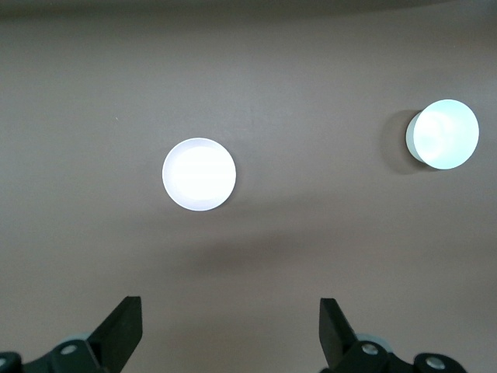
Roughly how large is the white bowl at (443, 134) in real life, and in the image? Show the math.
Physical span ≈ 12.4 cm
Edge pixels: (415, 158), (473, 112)
Span in the image = √((473 − 415)² + (158 − 112)²) = 74 px
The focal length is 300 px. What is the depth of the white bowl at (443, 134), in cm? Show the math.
Distance from the camera = focal length × physical span ÷ span in the image = 300 × 12.4 ÷ 74 = 50.3 cm
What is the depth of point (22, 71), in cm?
50.1
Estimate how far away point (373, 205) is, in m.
0.562
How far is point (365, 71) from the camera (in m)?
0.538
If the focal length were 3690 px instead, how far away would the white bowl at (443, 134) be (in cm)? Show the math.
Distance from the camera = focal length × physical span ÷ span in the image = 3690 × 12.4 ÷ 74 = 618.3 cm
